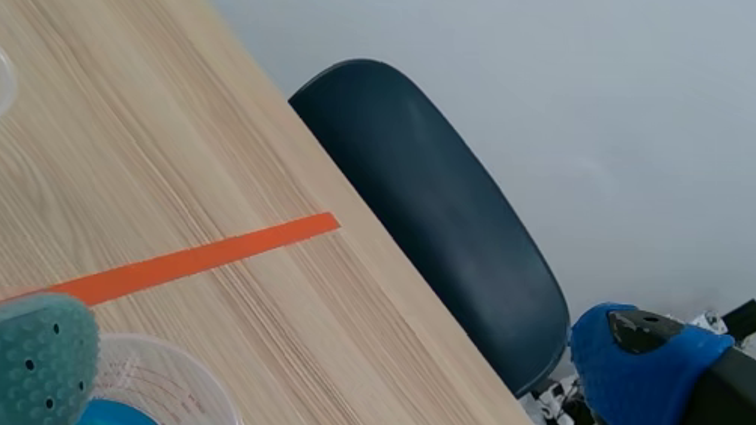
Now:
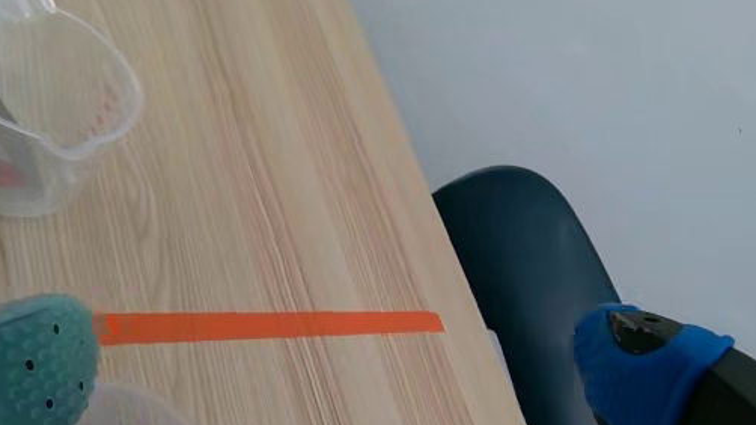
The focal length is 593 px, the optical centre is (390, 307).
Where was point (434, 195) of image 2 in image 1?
[290, 101]
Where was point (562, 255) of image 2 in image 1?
[421, 133]
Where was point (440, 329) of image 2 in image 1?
[337, 226]
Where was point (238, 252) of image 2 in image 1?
[137, 200]
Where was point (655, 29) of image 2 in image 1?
out of view
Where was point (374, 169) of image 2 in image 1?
[229, 90]
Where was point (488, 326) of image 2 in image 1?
[373, 214]
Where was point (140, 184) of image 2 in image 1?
[17, 156]
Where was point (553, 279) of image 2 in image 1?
[419, 157]
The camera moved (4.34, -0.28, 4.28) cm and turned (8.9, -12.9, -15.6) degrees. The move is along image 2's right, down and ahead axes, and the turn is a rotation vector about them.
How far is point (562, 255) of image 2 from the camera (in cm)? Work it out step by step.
In image 1: (421, 133)
Lens distortion: small
Without the rotation = (421, 133) rotated by (-8.9, 12.9, 15.6) degrees = (589, 256)
Parallax in x = 589 - 562 = 27 px
Pixels from centre = 589 - 390 = 199 px
Depth = (focal length * move right - pixels from centre * move ahead) / parallax = (593 * 4.34 - 199 * 4.28) / 27 = (2573.62 - 851.72) / 27 = 1721.9 / 27 = 63.8 cm
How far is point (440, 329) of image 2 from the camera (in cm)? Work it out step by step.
In image 1: (337, 226)
Lens distortion: small
Without the rotation = (337, 226) rotated by (-8.9, 12.9, 15.6) degrees = (481, 325)
Parallax in x = 481 - 440 = 41 px
Pixels from centre = 481 - 390 = 91 px
Depth = (focal length * move right - pixels from centre * move ahead) / parallax = (593 * 4.34 - 91 * 4.28) / 41 = (2573.62 - 389.48) / 41 = 2184.14 / 41 = 53.3 cm
